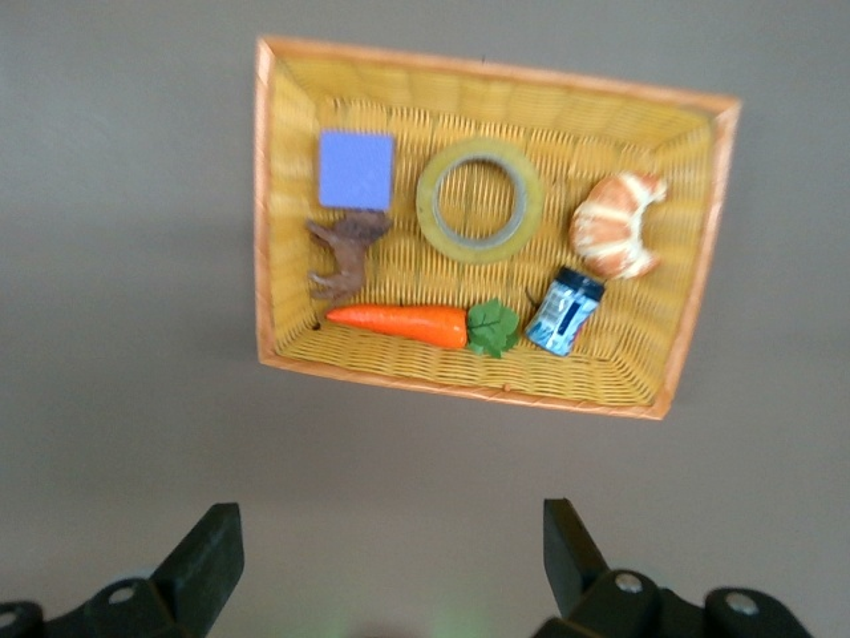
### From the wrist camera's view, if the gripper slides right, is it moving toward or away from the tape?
toward

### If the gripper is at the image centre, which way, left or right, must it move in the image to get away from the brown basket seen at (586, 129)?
left

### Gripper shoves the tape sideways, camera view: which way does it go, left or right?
right

